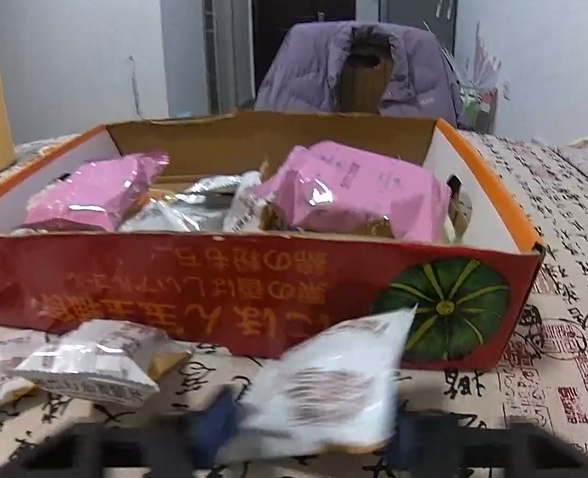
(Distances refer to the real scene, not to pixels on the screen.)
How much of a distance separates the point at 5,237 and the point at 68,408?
90mm

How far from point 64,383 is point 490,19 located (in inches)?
92.87

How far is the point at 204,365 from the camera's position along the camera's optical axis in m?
0.182

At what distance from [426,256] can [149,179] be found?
0.632 feet

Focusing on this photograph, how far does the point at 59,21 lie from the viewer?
7.620 feet

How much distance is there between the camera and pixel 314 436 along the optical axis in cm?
10.1

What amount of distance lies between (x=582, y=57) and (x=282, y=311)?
1.304m

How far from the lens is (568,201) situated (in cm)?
36.3

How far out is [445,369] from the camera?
0.573ft

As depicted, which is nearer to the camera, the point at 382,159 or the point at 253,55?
the point at 382,159

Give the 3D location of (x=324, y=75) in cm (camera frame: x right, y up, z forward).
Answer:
(8.5, 47.1, 108.3)

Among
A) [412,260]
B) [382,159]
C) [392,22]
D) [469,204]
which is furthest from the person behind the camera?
[392,22]

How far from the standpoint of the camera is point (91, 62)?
249.1 cm

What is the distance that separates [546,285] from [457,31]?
2.850 meters

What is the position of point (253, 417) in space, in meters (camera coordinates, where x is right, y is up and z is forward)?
(-0.012, -0.053, 0.111)

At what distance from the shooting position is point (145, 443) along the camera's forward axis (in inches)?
2.85

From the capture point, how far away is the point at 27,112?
2697 mm

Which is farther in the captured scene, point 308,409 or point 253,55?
point 253,55

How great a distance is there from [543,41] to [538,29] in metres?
0.067

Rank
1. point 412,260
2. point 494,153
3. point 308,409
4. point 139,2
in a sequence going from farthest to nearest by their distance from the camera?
point 139,2 > point 494,153 > point 412,260 > point 308,409

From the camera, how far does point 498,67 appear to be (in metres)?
1.675

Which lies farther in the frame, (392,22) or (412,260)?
(392,22)

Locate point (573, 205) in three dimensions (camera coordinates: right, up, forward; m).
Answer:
(0.297, 0.048, 0.354)
